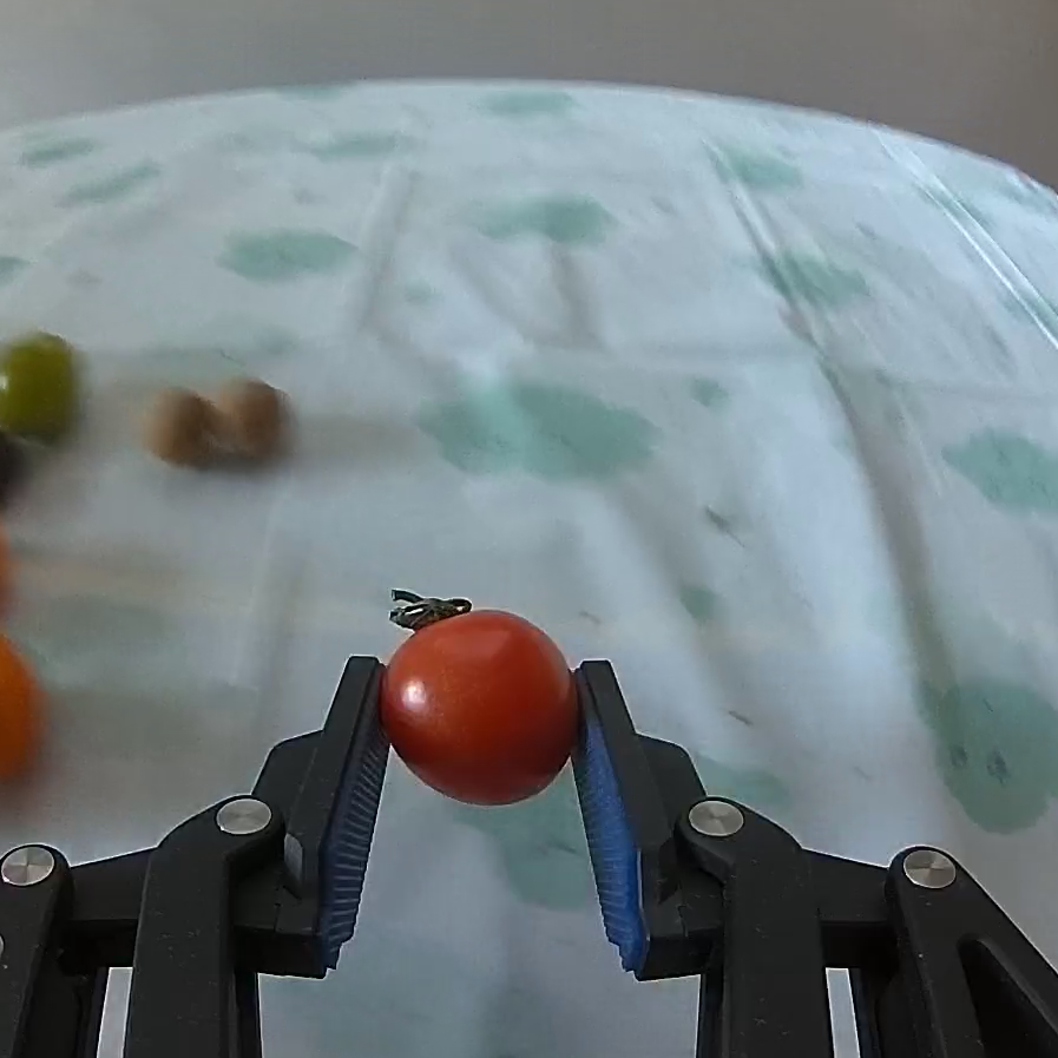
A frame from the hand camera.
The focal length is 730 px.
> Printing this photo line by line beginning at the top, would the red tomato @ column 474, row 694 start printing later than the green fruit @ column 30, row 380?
yes
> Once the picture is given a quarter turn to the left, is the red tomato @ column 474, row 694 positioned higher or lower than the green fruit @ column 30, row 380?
higher
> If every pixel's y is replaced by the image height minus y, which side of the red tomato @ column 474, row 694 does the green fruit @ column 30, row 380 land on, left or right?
left
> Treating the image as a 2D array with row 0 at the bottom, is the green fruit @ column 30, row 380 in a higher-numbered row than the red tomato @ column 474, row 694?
yes
